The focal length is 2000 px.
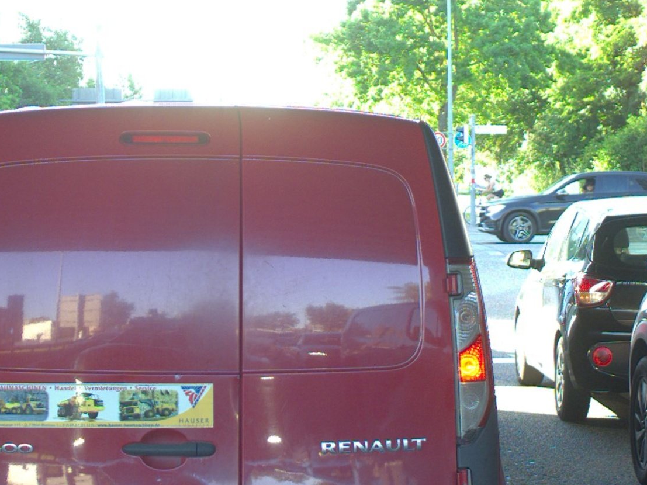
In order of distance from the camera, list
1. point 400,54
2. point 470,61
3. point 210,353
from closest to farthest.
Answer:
1. point 210,353
2. point 470,61
3. point 400,54

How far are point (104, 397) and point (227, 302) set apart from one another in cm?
39

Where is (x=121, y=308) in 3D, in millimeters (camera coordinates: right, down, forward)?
(-514, 165, 5081)

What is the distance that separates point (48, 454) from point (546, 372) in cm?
1053

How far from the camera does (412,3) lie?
73078 millimetres

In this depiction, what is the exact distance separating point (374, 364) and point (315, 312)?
20 centimetres

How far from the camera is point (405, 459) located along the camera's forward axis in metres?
5.12

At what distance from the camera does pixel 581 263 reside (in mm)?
12855

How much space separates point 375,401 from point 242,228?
1.82ft

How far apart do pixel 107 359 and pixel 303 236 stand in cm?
59

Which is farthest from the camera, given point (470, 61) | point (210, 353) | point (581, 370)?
point (470, 61)

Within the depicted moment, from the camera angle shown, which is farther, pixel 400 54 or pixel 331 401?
pixel 400 54

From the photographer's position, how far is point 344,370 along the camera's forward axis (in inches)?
200

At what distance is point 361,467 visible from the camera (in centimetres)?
510

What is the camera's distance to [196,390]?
5039 mm

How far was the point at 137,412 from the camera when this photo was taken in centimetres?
508

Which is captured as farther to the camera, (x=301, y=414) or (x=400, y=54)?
(x=400, y=54)

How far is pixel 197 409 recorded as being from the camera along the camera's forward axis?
5.10 meters

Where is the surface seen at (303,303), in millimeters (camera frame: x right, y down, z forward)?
(-53, 154, 5096)

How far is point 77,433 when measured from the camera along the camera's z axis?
5.09m

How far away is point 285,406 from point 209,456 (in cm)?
23

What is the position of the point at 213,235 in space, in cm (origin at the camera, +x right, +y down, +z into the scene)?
(-28, -2, 510)
